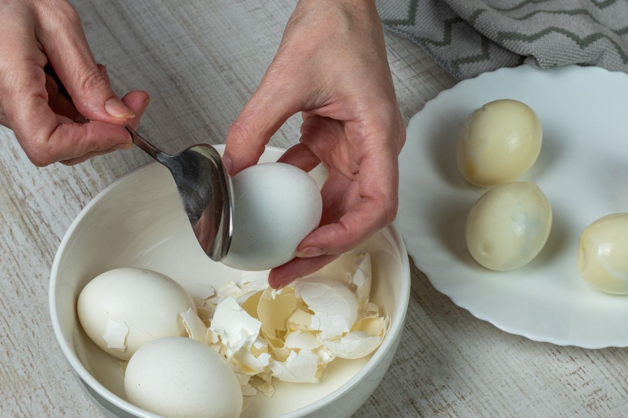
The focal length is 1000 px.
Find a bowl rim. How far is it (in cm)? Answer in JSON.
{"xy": [144, 413], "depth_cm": 44.3}
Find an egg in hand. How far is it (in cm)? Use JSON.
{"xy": [271, 215], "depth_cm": 48.0}
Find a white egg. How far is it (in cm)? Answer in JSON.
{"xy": [132, 309], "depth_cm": 49.5}
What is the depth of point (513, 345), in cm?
55.9
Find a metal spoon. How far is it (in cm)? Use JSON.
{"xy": [200, 191], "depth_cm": 48.0}
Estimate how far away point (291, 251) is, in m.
0.492
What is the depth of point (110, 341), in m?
0.496
